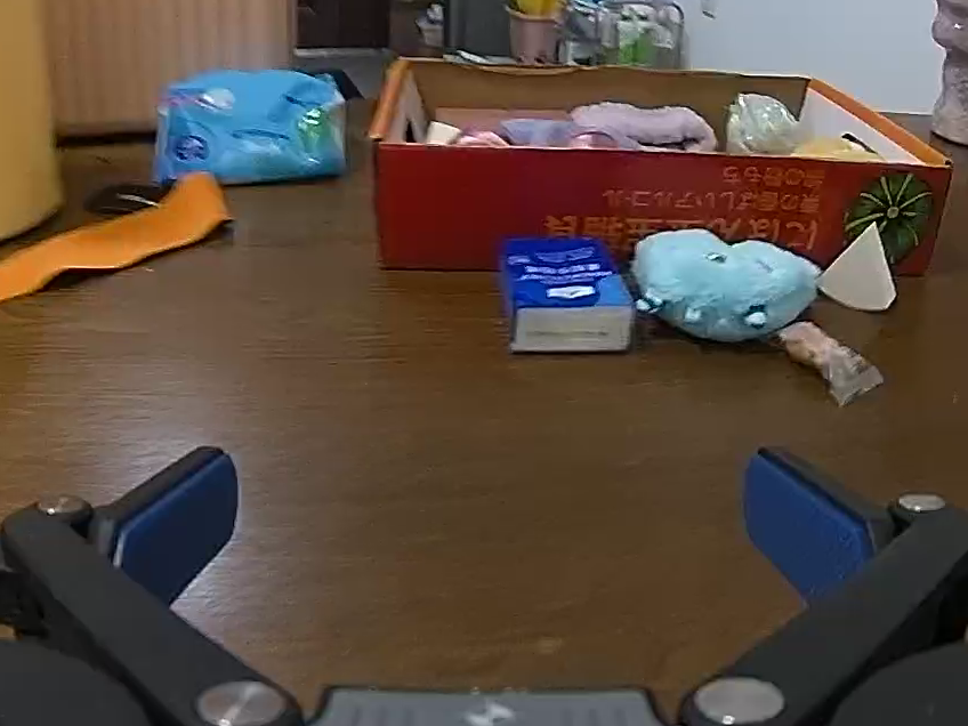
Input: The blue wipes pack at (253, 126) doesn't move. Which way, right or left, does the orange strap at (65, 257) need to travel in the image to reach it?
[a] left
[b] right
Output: b
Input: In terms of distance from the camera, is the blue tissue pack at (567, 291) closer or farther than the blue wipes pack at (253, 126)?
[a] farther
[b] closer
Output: b
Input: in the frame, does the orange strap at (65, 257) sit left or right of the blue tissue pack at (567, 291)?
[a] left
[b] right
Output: a
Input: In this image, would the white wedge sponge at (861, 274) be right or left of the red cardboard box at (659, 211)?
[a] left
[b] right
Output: b
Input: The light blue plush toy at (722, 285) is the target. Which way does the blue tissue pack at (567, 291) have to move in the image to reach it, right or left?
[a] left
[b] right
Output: b
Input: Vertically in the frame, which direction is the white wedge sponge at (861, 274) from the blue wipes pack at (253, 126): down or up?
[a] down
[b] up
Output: a
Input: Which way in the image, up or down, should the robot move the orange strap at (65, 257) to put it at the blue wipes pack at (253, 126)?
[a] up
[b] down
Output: a
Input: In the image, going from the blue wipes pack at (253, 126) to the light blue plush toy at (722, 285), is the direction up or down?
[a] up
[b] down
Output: b
